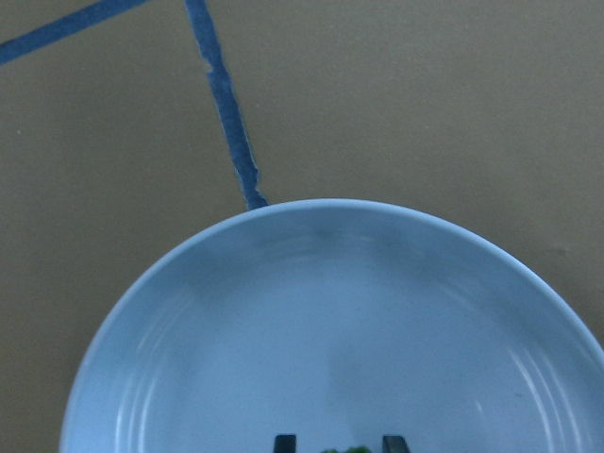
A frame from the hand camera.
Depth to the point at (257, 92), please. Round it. 0.18 m
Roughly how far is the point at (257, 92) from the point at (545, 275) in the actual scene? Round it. 0.13 m
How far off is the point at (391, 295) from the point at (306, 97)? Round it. 0.09 m
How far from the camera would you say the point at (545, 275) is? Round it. 0.16 m
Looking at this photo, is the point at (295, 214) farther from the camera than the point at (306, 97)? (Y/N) N
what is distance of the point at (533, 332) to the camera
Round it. 0.15 m
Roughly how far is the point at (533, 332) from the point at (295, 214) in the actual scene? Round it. 0.09 m
